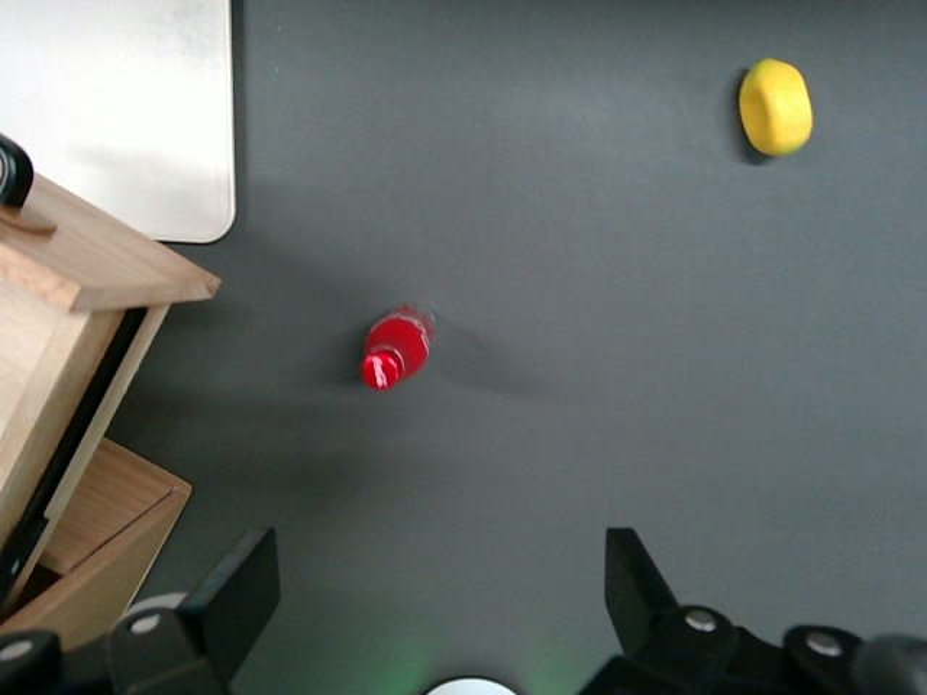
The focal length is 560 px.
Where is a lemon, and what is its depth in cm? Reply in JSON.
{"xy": [777, 116], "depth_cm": 50.0}
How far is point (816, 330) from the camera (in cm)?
58.4
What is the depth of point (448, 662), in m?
0.659
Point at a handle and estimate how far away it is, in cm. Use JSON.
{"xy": [18, 173], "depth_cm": 30.4}
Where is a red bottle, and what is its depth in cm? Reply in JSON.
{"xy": [397, 346], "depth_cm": 41.9}
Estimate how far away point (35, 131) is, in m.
0.540
